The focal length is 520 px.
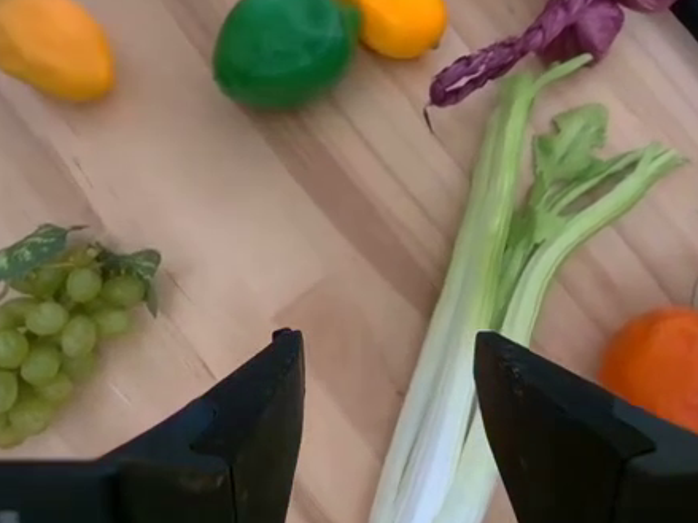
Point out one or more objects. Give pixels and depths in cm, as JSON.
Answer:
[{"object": "celery", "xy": [511, 275], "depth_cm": 29.2}]

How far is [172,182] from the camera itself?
0.32 meters

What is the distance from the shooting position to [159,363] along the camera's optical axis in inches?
12.01

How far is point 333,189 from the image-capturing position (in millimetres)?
324

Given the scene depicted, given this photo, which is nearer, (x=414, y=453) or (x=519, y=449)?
(x=519, y=449)

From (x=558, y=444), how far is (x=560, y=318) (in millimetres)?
271

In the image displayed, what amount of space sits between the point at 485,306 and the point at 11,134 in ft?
1.00

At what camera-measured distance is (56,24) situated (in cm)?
27.8

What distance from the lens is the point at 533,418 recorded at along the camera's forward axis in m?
0.08

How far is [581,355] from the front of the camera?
0.32 meters

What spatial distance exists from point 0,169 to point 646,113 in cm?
41.7

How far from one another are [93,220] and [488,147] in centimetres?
24.3

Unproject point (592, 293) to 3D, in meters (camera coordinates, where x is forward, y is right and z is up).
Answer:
(0.326, 0.154, -0.020)

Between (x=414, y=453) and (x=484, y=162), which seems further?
(x=484, y=162)

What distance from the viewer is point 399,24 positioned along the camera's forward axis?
0.30 m

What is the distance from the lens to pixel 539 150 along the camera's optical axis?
330 millimetres

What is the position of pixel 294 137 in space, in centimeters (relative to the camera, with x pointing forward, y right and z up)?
(32.6, -3.4, 7.9)
